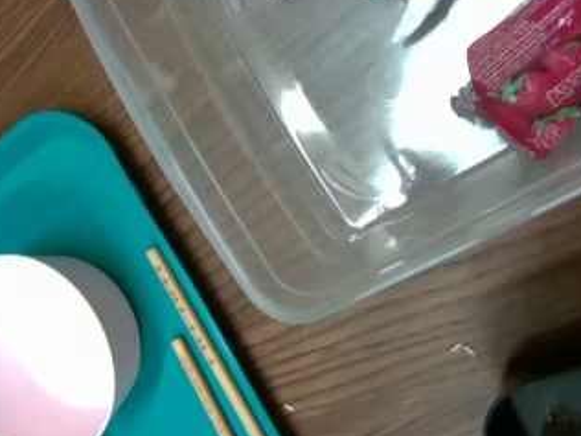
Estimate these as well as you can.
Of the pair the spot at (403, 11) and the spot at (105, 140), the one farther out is the spot at (105, 140).
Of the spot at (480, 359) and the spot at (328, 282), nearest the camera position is the spot at (328, 282).
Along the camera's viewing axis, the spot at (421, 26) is 27 cm out.
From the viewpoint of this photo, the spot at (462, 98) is 26 cm away.
